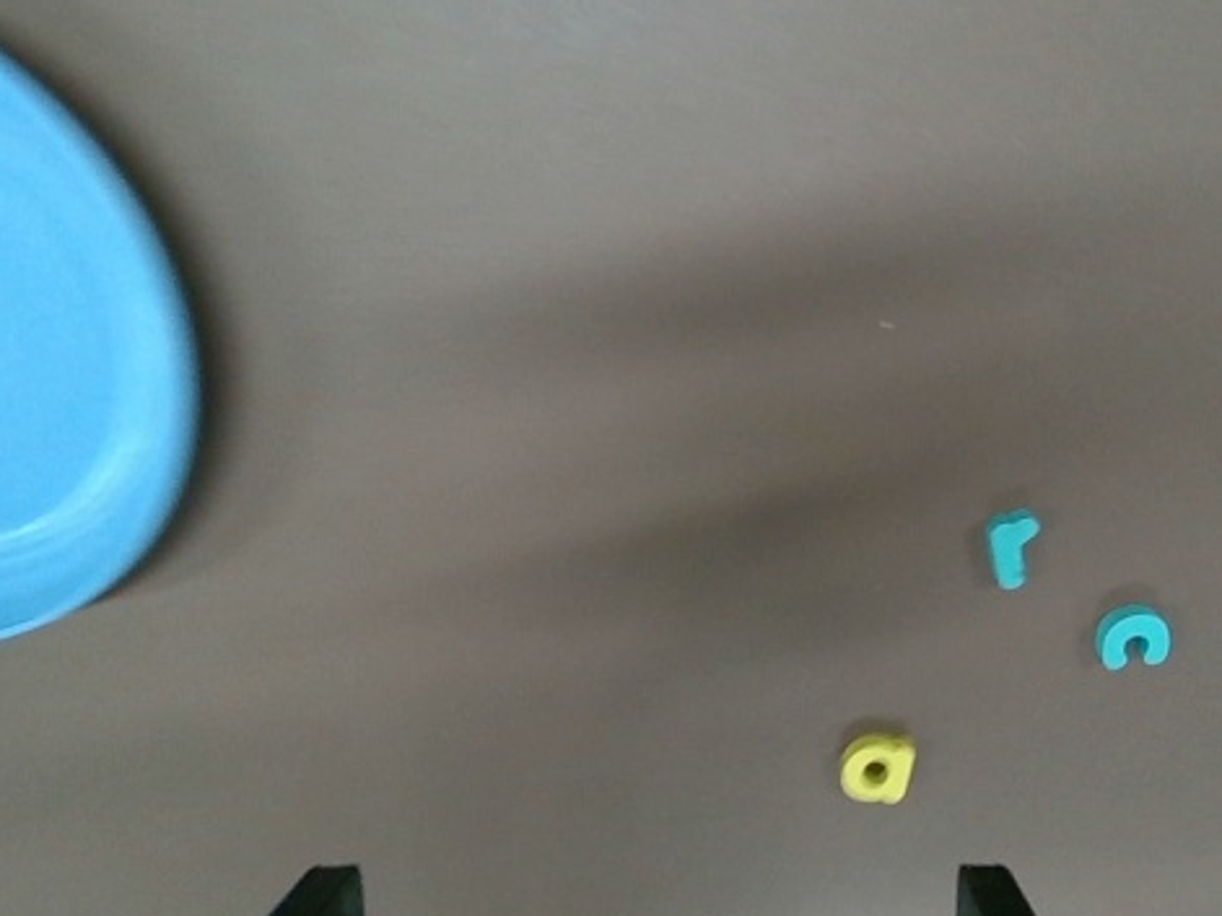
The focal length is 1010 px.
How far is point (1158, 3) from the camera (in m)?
0.292
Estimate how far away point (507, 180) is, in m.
0.301
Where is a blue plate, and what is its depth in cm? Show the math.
Location: (40, 341)
Edge pixels: (42, 89), (42, 624)
Apparent size = 624 − 89 = 535 px
Real size ≈ 16.5 cm
Depth = focal length × real size ÷ apparent size = 1010 × 16.5 ÷ 535 = 31.1 cm
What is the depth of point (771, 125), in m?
0.299
